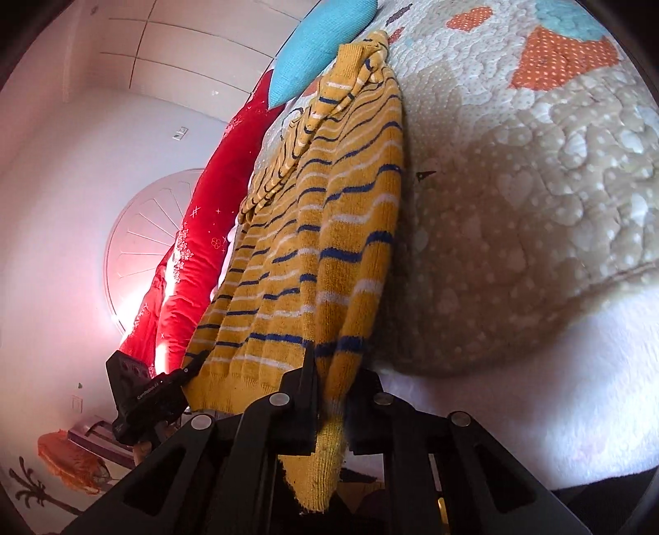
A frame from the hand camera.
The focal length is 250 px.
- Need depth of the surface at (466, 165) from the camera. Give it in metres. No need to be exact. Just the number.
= 0.11
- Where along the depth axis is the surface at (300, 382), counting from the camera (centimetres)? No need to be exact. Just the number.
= 9
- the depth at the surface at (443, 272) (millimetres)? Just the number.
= 106
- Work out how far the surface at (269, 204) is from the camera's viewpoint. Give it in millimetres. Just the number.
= 372
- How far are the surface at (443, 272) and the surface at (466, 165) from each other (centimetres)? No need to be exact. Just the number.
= 6
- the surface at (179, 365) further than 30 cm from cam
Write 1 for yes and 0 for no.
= 1
